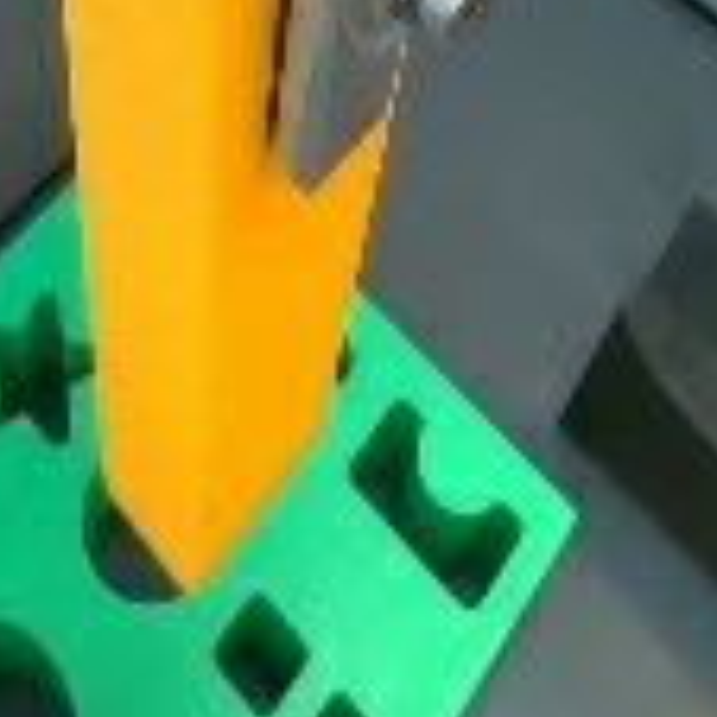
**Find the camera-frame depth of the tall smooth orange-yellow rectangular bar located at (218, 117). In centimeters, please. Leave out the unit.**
12.3

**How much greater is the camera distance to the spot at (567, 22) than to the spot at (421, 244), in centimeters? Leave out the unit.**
8.0

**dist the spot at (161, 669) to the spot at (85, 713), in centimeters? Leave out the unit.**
2.9

